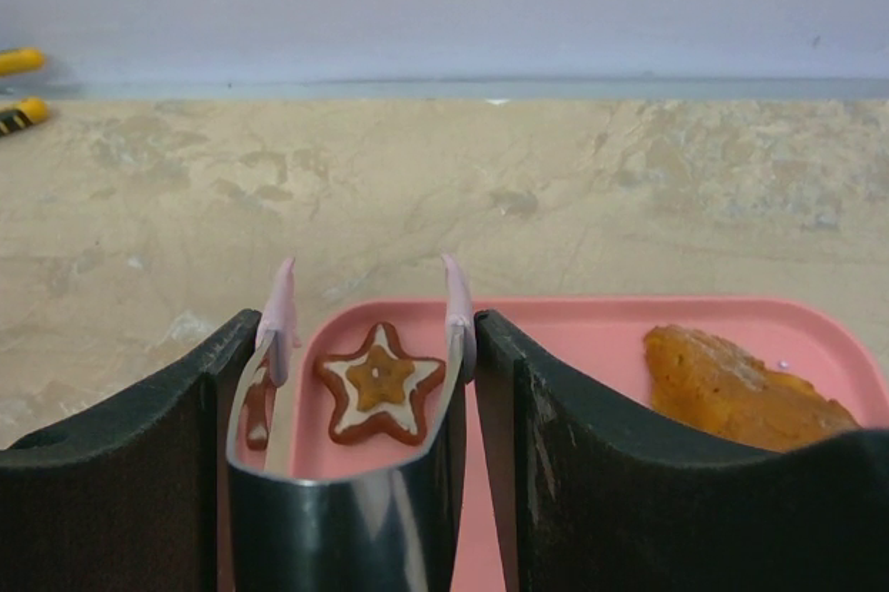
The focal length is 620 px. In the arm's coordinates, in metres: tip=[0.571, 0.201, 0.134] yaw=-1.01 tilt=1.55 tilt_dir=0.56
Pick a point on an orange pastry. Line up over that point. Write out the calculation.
Orange pastry: at (737, 385)
Spot straight below the gripper: (396, 466)
Gap right in the image ≈ 0.124 m
Gap up in the image ≈ 0.019 m
Image right, in the arm's axes = (cos(yaw), sin(yaw)) = (cos(-1.01), sin(-1.01)) = (0.532, -0.847)
Image up, in the arm's axes = (-sin(yaw), cos(yaw)) = (0.847, 0.532)
Move = gap right · image right + gap up · image up = 0.124 · (0.532, -0.847) + 0.019 · (0.847, 0.532) = (0.082, -0.095) m
Goal = tip + move = (0.571, 0.201) + (0.082, -0.095) = (0.653, 0.106) m
Length of the move = √(0.082² + (-0.095)²) = 0.125 m
Lined up before the move (within 0.02 m)? 0.125 ≥ 0.02, so no
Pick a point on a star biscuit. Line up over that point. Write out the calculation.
Star biscuit: at (378, 383)
Spot straight below the gripper: (396, 466)
Gap right in the image ≈ -0.005 m
Gap up in the image ≈ 0.027 m
Image right, in the arm's axes = (cos(yaw), sin(yaw)) = (cos(-1.01), sin(-1.01)) = (0.532, -0.847)
Image up, in the arm's axes = (-sin(yaw), cos(yaw)) = (0.847, 0.532)
Move = gap right · image right + gap up · image up = -0.005 · (0.532, -0.847) + 0.027 · (0.847, 0.532) = (0.020, 0.019) m
Goal = tip + move = (0.571, 0.201) + (0.020, 0.019) = (0.591, 0.220) m
Length of the move = √(0.020² + 0.019²) = 0.028 m
Lined up before the move (within 0.02 m)? 0.028 ≥ 0.02, so no
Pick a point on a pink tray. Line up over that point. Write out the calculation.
Pink tray: at (587, 335)
Spot straight below the gripper: (396, 466)
Gap right in the image ≈ 0.080 m
Gap up in the image ≈ 0.050 m
Image right, in the arm's axes = (cos(yaw), sin(yaw)) = (cos(-1.01), sin(-1.01)) = (0.532, -0.847)
Image up, in the arm's axes = (-sin(yaw), cos(yaw)) = (0.847, 0.532)
Move = gap right · image right + gap up · image up = 0.080 · (0.532, -0.847) + 0.050 · (0.847, 0.532) = (0.085, -0.041) m
Goal = tip + move = (0.571, 0.201) + (0.085, -0.041) = (0.656, 0.160) m
Length of the move = √(0.085² + (-0.041)²) = 0.094 m
Lined up before the move (within 0.02 m)? 0.094 ≥ 0.02, so no
